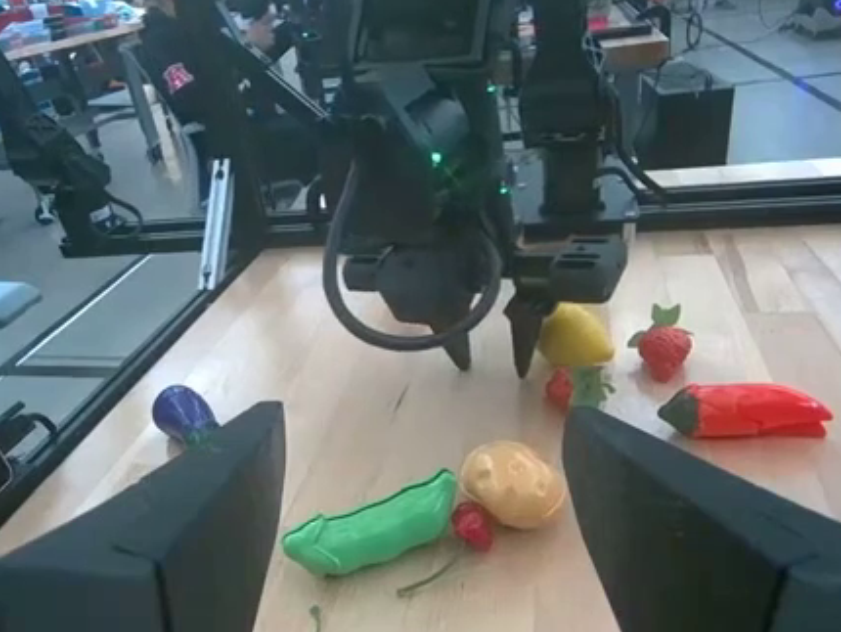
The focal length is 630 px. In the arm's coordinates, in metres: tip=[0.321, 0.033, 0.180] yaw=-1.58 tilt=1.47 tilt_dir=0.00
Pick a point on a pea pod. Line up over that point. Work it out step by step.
Pea pod: at (358, 539)
Spot straight below the gripper: below the picture
Gap right in the picture ≈ -0.038 m
Gap up in the picture ≈ 0.148 m
Picture right, in the arm's axes = (cos(yaw), sin(yaw)) = (cos(-1.58), sin(-1.58)) = (-0.009, -1.000)
Picture up, in the arm's axes = (-sin(yaw), cos(yaw)) = (1.000, -0.009)
Move = gap right × picture right + gap up × picture up = -0.038 × (-0.009, -1.000) + 0.148 × (1.000, -0.009) = (0.148, 0.037) m
Goal = tip + move = (0.321, 0.033) + (0.148, 0.037) = (0.469, 0.070) m
Length of the move = √(0.148² + 0.037²) = 0.153 m
Lined up already (within 0.02 m)? 0.153 ≥ 0.02, so no
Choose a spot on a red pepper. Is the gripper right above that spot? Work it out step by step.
Red pepper: at (710, 409)
Spot straight below the gripper: below the picture
Gap right in the picture ≈ 0.163 m
Gap up in the picture ≈ 0.212 m
Picture right, in the arm's axes = (cos(yaw), sin(yaw)) = (cos(-1.58), sin(-1.58)) = (-0.009, -1.000)
Picture up, in the arm's axes = (-sin(yaw), cos(yaw)) = (1.000, -0.009)
Move = gap right × picture right + gap up × picture up = 0.163 × (-0.009, -1.000) + 0.212 × (1.000, -0.009) = (0.211, -0.165) m
Goal = tip + move = (0.321, 0.033) + (0.211, -0.165) = (0.532, -0.132) m
Length of the move = √(0.211² + (-0.165)²) = 0.268 m
Lined up (within 0.02 m)? 0.268 ≥ 0.02, so no
